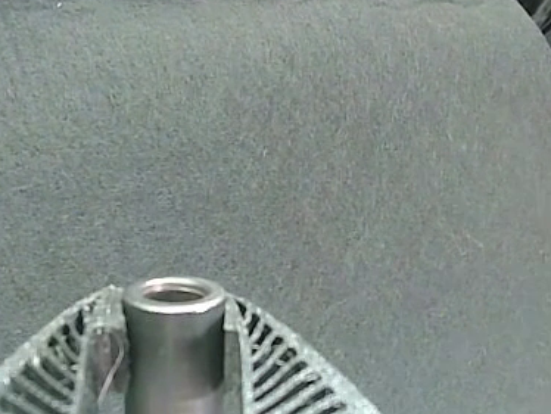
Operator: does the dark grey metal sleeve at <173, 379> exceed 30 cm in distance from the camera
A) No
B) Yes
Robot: A) No
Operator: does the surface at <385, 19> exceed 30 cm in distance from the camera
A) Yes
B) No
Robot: A) Yes
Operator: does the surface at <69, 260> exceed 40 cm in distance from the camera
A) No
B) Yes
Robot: A) No
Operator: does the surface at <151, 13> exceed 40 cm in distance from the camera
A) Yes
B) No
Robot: B) No
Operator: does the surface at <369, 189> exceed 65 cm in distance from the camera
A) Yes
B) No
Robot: B) No
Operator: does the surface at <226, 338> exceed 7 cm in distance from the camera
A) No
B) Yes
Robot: B) Yes
